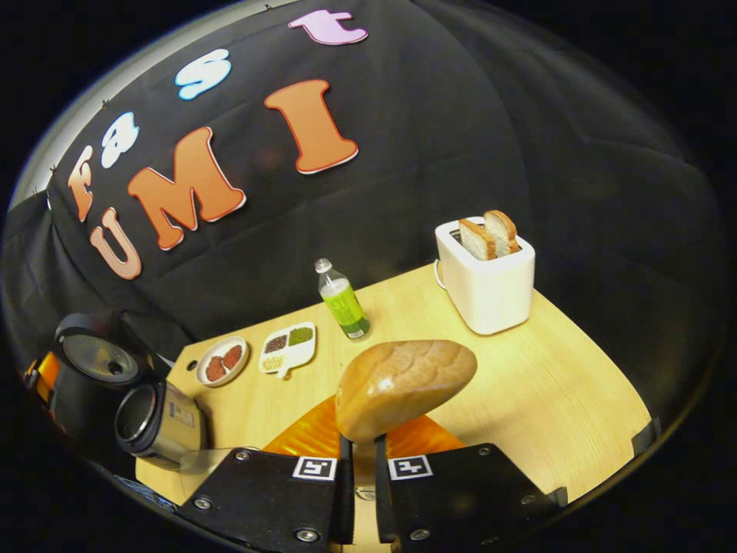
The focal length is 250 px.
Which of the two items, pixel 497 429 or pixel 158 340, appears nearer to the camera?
pixel 497 429

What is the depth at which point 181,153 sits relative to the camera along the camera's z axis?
438mm

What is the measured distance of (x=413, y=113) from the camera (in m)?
0.477

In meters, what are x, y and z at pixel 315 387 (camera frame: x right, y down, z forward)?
(-0.098, 0.239, 0.416)

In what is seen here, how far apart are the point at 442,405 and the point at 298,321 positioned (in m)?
0.481

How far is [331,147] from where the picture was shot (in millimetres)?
514

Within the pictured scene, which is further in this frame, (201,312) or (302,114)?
(201,312)

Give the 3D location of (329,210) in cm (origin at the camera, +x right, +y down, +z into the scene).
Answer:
(-9.7, -19.0, 59.9)

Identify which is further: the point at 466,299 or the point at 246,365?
the point at 246,365

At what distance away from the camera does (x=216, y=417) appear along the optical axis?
39.4 centimetres

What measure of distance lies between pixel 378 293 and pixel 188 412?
58.2 cm

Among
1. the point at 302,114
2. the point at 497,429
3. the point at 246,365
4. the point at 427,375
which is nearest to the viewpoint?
the point at 427,375

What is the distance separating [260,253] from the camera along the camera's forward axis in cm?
64.2

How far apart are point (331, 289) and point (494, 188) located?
53.7 centimetres

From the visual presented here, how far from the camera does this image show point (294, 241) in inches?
24.99

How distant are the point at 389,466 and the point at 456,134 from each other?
69.7 cm

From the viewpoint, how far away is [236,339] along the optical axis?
633 mm

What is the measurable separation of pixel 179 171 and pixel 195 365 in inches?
27.26

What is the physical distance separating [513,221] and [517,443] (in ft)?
2.167

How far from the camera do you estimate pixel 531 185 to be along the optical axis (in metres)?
0.554

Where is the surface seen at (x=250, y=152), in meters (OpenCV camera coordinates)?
(-0.292, -0.357, 0.493)

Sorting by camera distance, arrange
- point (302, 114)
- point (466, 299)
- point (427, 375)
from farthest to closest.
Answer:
point (302, 114), point (466, 299), point (427, 375)

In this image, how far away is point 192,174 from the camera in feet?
1.578
